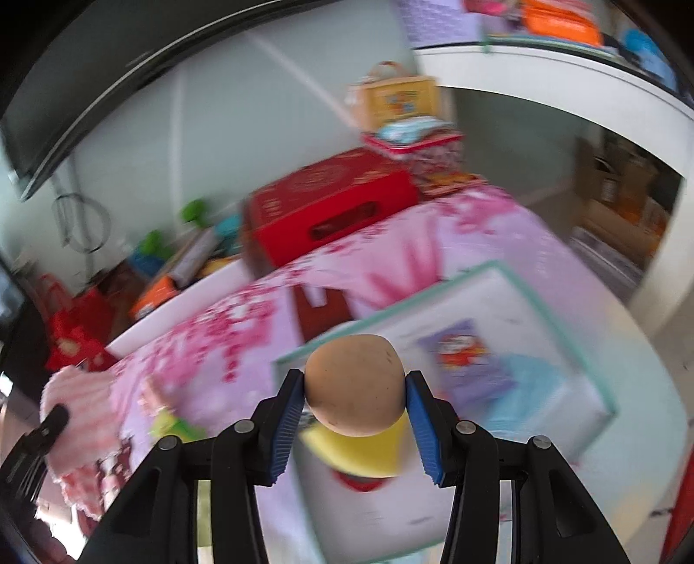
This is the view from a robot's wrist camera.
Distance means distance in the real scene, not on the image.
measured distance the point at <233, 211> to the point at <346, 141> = 36.7 cm
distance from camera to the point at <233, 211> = 64.9 cm
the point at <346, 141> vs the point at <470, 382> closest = the point at <470, 382>
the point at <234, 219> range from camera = 60.7 cm
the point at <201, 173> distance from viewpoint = 55.3 cm
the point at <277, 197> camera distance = 54.6 cm
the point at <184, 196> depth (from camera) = 57.1 cm
